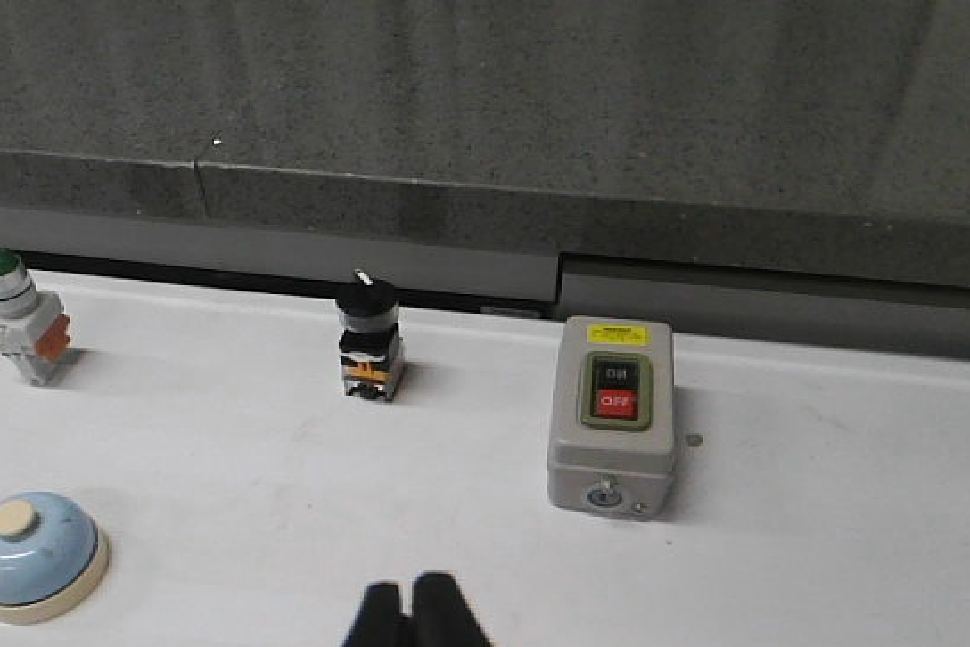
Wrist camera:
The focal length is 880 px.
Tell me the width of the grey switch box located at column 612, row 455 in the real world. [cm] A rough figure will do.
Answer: 6 centimeters
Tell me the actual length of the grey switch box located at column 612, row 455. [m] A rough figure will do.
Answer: 0.11 meters
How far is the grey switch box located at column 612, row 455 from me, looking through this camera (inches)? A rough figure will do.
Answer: 16 inches
